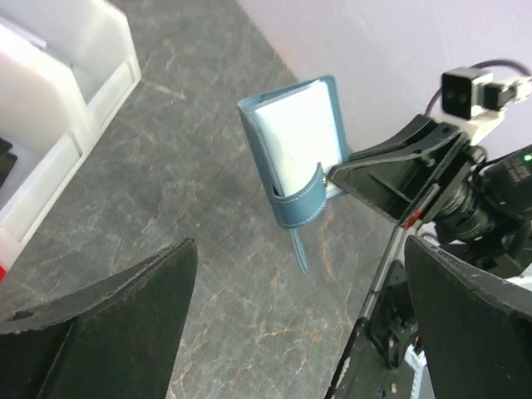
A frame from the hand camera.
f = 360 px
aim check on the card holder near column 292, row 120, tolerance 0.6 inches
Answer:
no
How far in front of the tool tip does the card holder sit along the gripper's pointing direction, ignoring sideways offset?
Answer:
4.8 inches
